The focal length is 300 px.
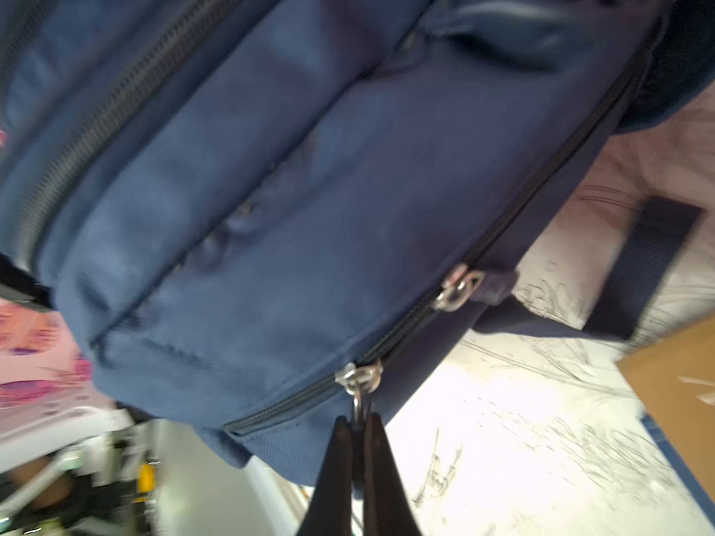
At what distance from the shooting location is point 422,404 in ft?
0.869

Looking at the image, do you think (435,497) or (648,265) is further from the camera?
(435,497)

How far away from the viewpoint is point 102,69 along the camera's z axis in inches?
3.04

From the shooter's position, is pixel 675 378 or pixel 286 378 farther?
pixel 675 378

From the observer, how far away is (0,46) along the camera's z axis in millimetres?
82

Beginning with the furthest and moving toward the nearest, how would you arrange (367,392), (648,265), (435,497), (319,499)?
(435,497) → (648,265) → (367,392) → (319,499)

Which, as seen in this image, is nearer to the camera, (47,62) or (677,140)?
(47,62)

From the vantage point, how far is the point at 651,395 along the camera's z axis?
0.154 meters

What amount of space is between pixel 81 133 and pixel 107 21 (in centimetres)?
3.0

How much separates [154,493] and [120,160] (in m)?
0.982

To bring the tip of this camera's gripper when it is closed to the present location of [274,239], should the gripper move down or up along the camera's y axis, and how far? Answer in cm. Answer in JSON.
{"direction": "up", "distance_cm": 5.5}

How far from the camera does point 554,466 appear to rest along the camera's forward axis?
199 millimetres

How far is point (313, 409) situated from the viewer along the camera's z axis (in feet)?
0.306

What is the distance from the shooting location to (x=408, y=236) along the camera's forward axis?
0.239 feet

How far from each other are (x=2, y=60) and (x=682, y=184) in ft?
0.939

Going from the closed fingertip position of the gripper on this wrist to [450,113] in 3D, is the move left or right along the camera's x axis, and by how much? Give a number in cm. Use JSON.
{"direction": "right", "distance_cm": 2.4}

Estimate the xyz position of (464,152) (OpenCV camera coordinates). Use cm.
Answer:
(2.5, -2.6, 7.1)

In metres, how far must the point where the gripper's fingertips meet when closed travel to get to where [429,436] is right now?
0.194

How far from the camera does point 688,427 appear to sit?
0.467 ft

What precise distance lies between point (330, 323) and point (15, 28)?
0.118m

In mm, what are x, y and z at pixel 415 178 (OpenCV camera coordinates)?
(14, -20, 72)

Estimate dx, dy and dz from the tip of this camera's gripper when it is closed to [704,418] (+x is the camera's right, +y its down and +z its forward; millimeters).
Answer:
(159, 15, 44)

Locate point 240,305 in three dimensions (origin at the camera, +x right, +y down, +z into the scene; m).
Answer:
(-0.031, 0.009, 0.080)

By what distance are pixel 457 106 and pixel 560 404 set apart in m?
0.203

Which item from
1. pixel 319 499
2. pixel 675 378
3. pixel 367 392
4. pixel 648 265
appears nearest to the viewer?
pixel 319 499

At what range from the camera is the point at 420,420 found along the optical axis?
0.869ft

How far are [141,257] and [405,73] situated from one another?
0.080 metres
